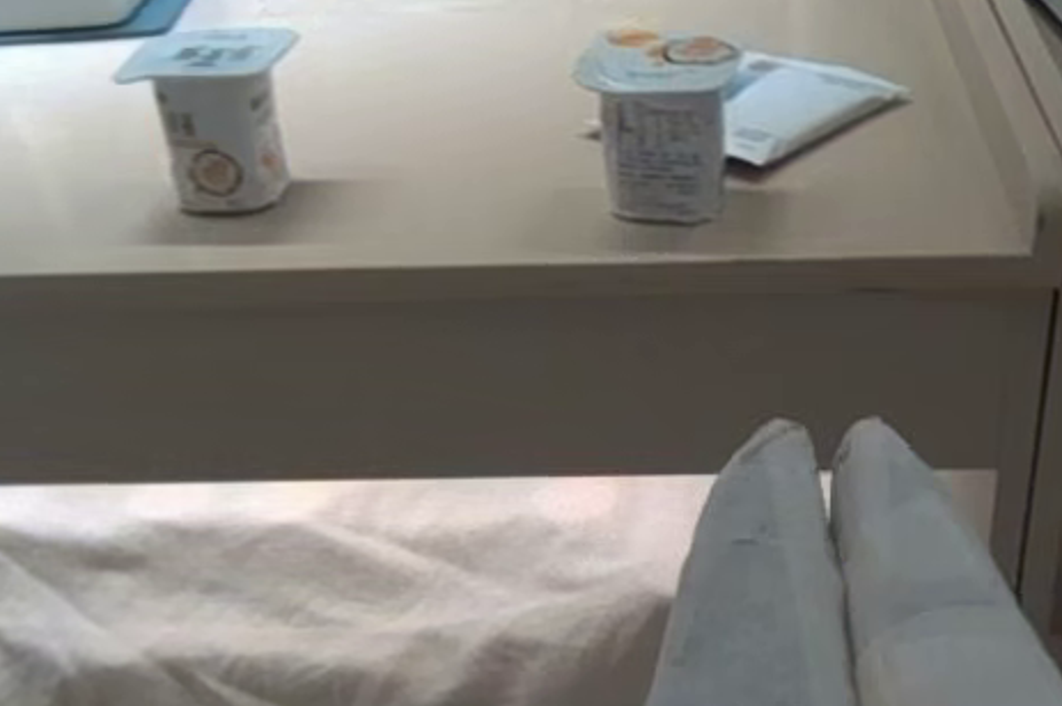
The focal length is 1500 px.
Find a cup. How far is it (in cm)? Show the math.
Position in the image: (209, 65)
Opposite edges: (206, 30), (206, 214)
Size in pixels = 214 - 30 = 184 px
Real size ~ 7.5 cm
Depth = focal length * real size / size in pixels = 1500 * 7.5 / 184 = 61.1 cm
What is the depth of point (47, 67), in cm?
78.4
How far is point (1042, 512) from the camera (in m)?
0.660
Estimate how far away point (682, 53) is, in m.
0.588
